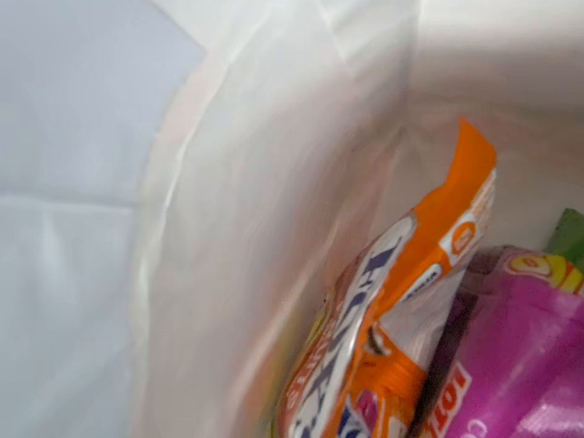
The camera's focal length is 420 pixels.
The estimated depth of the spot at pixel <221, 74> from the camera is 8.1 centimeters.
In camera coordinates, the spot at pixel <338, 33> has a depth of 10.0 centimeters.
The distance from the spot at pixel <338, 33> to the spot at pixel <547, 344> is 9.6 centimeters.
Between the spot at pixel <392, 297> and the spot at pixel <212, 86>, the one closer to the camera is the spot at pixel <212, 86>.
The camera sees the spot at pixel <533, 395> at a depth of 12.3 centimeters.
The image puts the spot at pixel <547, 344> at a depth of 12.3 centimeters.
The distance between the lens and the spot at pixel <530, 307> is 12.5 centimeters.
